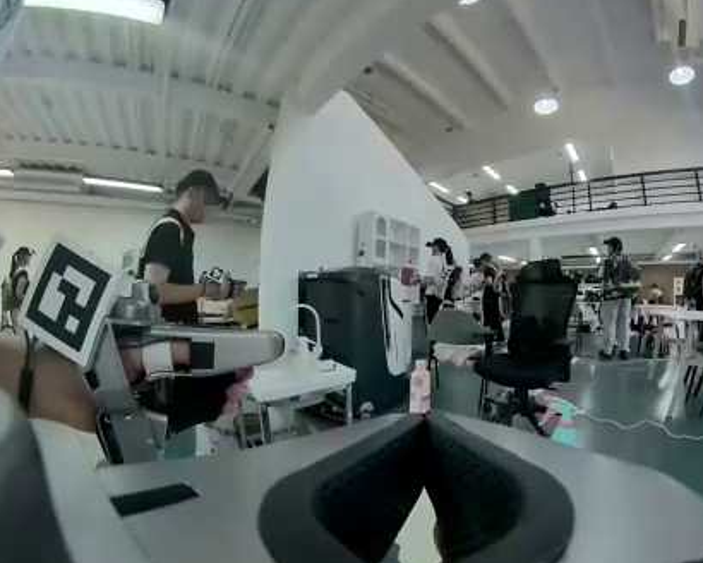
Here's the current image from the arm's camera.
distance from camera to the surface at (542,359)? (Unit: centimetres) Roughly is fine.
Maybe 129 centimetres.
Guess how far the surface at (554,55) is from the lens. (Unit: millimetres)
Approximately 2937 millimetres.
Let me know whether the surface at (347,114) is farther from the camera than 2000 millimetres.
yes
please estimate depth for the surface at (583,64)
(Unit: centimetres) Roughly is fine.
278 centimetres.
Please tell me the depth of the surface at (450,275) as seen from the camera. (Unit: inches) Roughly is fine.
It's roughly 103 inches from the lens.
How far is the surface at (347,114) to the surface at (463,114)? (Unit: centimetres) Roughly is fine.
Best guess: 437 centimetres.
